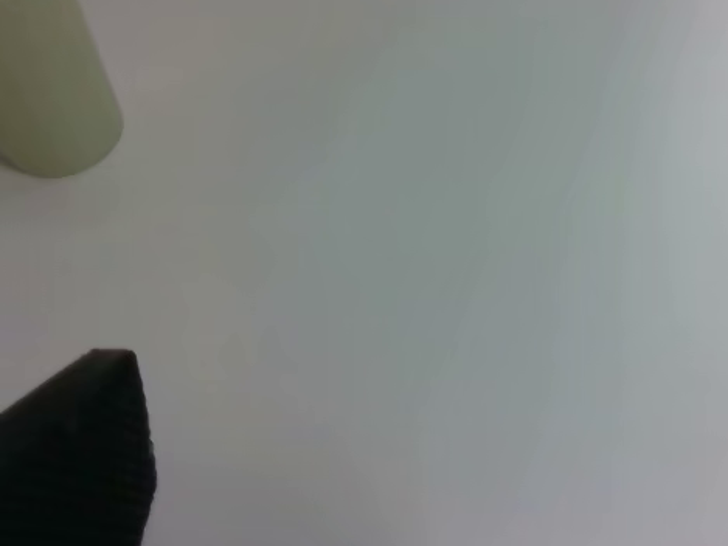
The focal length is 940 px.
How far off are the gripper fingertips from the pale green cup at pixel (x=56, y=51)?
333 mm.
